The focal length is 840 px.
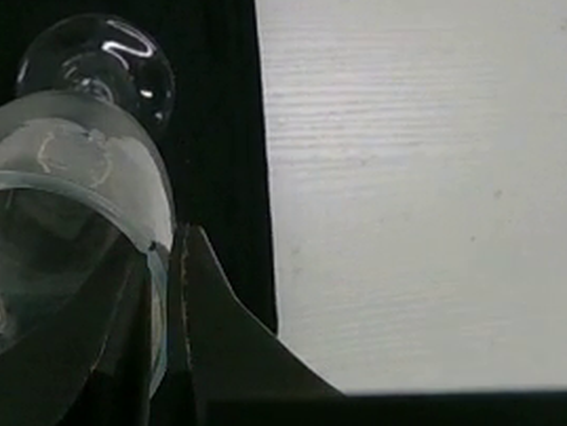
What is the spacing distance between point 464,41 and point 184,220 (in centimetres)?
16.7

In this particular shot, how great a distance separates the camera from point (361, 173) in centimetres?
41.1

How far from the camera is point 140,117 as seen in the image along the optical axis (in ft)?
1.228

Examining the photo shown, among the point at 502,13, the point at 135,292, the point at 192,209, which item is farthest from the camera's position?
the point at 502,13

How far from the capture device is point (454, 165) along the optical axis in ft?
1.388

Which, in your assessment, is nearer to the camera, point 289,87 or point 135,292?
point 135,292

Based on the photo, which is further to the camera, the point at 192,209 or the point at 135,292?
the point at 192,209

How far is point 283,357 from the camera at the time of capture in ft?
0.297

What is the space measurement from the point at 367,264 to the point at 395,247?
0.016 meters

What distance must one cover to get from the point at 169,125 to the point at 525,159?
18.1cm

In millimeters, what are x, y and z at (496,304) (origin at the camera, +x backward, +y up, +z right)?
(-428, -44, 103)

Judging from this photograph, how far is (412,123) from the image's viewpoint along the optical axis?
417 millimetres

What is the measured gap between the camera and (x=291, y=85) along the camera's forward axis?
40.2cm

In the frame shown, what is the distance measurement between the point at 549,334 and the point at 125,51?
251 millimetres

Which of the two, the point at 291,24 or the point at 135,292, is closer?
the point at 135,292

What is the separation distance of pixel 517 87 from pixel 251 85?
13.7 cm

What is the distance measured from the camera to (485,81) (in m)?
0.426

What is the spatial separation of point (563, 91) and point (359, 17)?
112mm

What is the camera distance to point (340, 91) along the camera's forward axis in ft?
1.339

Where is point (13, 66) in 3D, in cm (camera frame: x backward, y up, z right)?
(-36.4, 6.6, -12.2)

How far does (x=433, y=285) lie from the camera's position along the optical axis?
0.420 m

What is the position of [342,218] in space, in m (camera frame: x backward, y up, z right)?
(-0.409, -0.002, 0.028)

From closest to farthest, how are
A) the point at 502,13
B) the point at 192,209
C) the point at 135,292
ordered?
the point at 135,292 < the point at 192,209 < the point at 502,13
